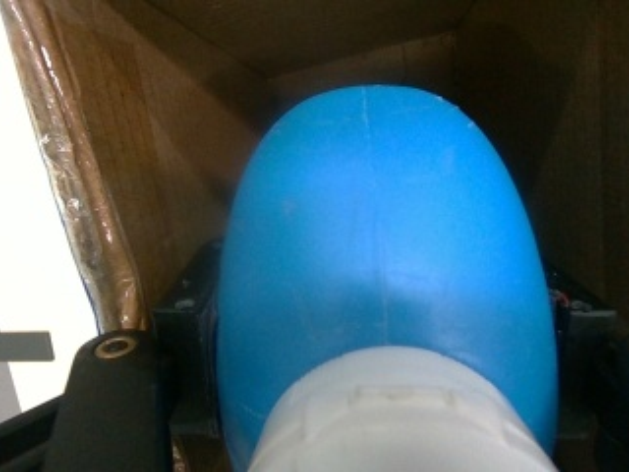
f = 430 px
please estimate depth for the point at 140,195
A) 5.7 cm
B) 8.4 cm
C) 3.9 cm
B)
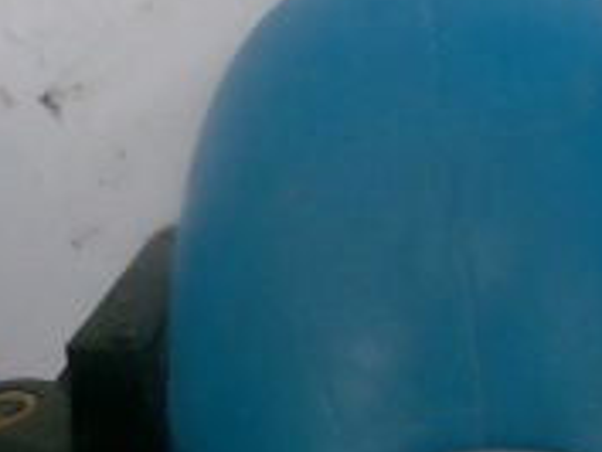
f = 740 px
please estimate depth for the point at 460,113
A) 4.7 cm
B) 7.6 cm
B)
